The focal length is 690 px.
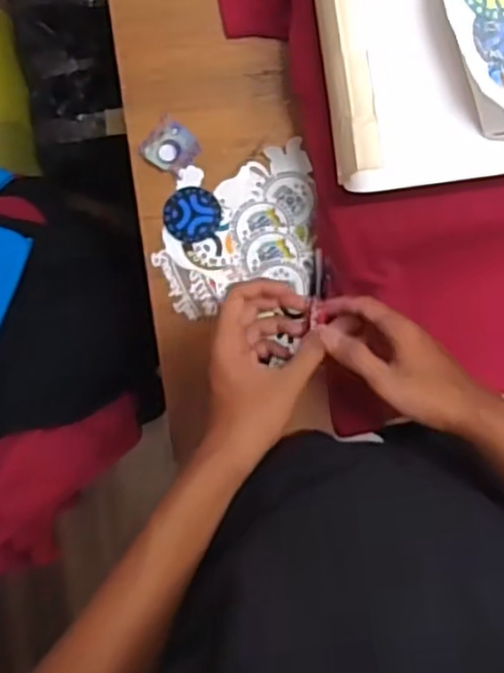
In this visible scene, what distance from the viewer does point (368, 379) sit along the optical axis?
0.542 meters

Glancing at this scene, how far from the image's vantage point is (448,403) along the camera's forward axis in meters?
0.524

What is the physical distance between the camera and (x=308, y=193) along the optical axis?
68.9 cm

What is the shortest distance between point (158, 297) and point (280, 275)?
0.124 m

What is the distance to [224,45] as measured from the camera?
68.3cm

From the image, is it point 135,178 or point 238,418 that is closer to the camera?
point 238,418

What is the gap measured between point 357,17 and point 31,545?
2.670 feet

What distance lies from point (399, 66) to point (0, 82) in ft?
3.429

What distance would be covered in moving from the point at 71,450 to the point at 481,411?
23.21 inches

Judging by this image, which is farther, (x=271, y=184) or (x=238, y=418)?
(x=271, y=184)

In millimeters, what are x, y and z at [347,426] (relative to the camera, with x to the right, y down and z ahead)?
(100, 88, 728)

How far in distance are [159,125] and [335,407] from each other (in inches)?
13.29

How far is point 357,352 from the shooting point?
54.5cm

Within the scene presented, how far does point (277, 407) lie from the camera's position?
1.783 feet

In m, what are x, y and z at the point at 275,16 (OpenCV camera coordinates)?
(0.023, -0.325, 0.664)

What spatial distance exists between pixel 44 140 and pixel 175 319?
2.344 ft

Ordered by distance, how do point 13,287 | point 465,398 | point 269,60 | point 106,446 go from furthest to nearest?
1. point 106,446
2. point 13,287
3. point 269,60
4. point 465,398

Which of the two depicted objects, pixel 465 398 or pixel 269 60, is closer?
pixel 465 398

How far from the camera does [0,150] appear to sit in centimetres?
136.1

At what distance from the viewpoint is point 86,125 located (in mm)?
1235

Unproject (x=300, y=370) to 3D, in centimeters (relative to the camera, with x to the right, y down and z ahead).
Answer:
(3.9, 2.4, 54.7)

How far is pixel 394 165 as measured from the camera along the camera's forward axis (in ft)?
1.793

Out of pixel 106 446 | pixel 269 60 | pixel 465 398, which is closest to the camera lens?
pixel 465 398
